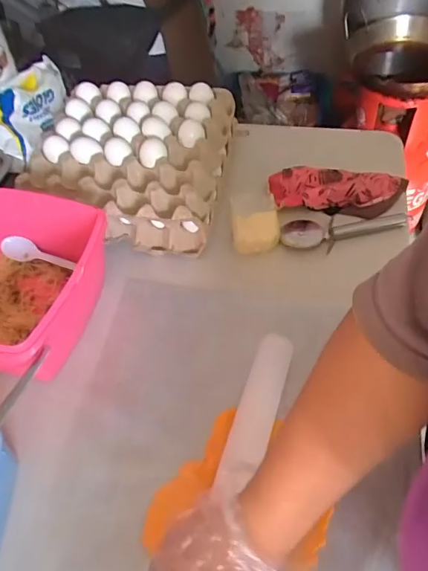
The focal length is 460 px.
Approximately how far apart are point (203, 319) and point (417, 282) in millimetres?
319

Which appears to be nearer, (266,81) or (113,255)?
(113,255)

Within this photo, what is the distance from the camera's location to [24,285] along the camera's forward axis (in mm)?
613

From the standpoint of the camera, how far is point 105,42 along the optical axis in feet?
3.044

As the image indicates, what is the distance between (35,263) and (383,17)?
1213 millimetres

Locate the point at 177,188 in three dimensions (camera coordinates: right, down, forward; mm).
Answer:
(-51, -134, 630)

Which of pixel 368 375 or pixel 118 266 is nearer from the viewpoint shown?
pixel 368 375

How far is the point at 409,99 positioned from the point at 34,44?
53.16 inches

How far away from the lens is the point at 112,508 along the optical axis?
0.448m

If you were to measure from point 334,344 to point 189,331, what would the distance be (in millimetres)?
244

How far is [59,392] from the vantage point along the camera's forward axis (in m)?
0.540

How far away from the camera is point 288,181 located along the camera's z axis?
699mm

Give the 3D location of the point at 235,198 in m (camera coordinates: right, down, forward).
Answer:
(0.032, -0.130, 0.679)

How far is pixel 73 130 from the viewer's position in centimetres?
69.8

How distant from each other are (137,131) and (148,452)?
1.502ft

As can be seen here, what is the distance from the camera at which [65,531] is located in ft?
1.417

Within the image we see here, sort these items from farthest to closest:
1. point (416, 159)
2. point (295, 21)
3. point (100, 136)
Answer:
point (295, 21)
point (416, 159)
point (100, 136)

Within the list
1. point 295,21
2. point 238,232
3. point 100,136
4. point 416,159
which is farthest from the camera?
point 295,21

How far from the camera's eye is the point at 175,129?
2.182 feet

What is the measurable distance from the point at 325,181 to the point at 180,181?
0.222 meters

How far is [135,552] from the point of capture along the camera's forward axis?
1.410 feet

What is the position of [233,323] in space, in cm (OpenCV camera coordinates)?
(2.4, 4.7, 55.6)

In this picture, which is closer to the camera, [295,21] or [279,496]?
[279,496]
